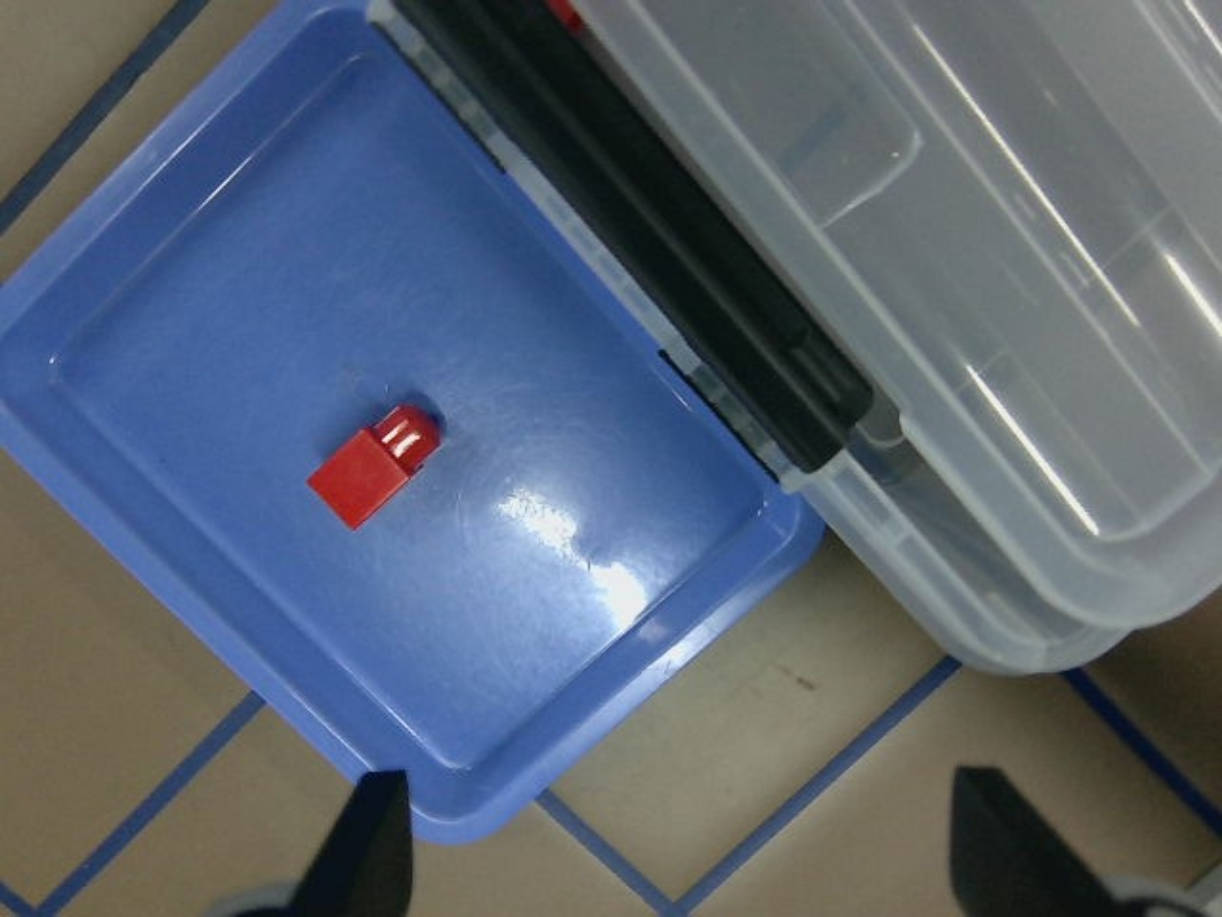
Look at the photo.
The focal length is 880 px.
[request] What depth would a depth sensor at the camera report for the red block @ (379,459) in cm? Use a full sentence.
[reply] Seen from the camera, the red block @ (379,459) lies at a depth of 39.3 cm.
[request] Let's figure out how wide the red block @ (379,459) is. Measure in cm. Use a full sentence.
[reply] A grasp on the red block @ (379,459) requires a jaw opening of about 3.0 cm.
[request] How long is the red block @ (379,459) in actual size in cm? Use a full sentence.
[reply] In the real world, the longest dimension of the red block @ (379,459) is about 5.8 cm.
